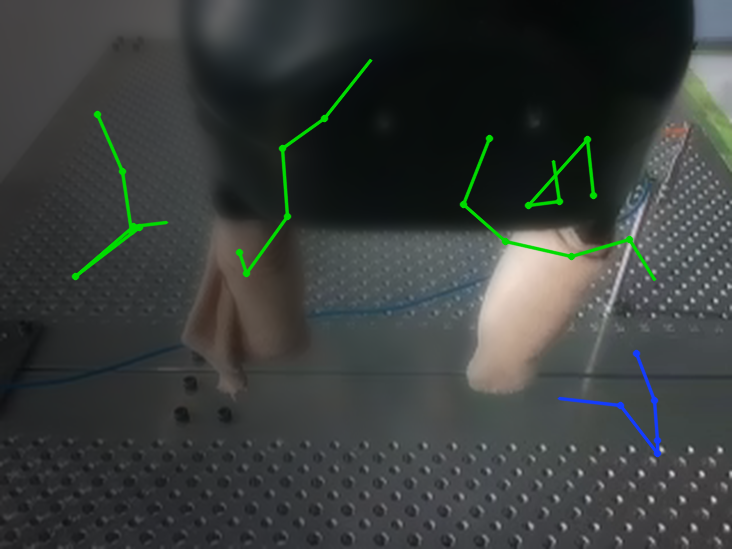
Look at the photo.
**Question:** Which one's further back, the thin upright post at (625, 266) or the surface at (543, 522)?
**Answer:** the thin upright post at (625, 266)

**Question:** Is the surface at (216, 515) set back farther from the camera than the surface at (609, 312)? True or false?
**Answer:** false

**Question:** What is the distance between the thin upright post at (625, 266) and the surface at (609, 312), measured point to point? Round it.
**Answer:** approx. 0.04 meters

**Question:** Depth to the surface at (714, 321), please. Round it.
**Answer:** approx. 0.58 meters

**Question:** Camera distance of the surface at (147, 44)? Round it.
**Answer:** approx. 1.07 meters

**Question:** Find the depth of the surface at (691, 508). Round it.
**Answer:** approx. 0.43 meters

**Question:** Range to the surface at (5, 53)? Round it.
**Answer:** approx. 1.53 meters

